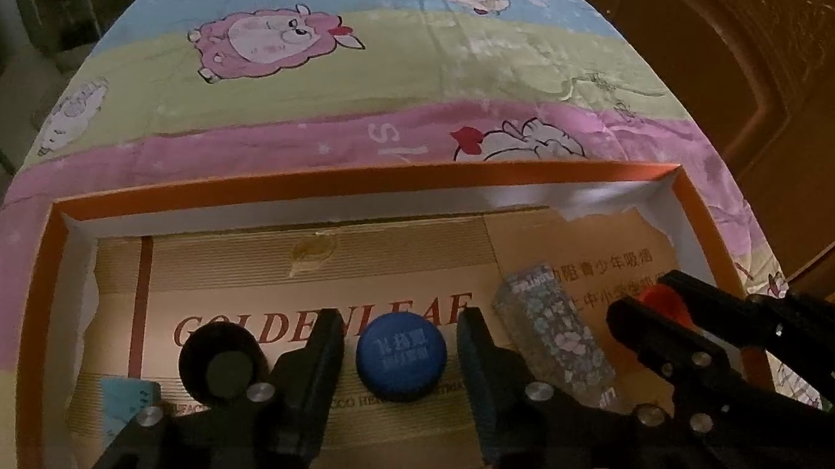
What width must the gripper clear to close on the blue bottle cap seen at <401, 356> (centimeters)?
around 2.9 cm
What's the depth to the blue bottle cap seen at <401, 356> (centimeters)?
around 11.5 cm
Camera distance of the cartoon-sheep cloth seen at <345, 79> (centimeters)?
around 21.6 cm
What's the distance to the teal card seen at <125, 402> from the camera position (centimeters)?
around 8.9 cm
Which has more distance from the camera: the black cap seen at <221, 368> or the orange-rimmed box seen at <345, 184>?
the orange-rimmed box
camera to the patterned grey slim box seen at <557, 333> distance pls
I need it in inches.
around 4.6 in
